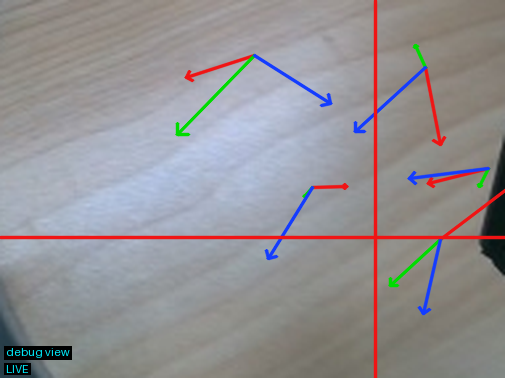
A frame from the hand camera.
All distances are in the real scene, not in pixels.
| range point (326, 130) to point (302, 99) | 1.1 cm. |
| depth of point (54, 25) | 15.0 cm. |
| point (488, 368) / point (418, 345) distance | 1.8 cm. |
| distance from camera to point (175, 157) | 14.6 cm. |
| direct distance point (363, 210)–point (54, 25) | 9.7 cm. |
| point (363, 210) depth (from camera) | 15.4 cm. |
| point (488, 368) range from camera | 14.9 cm. |
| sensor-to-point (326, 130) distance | 15.8 cm. |
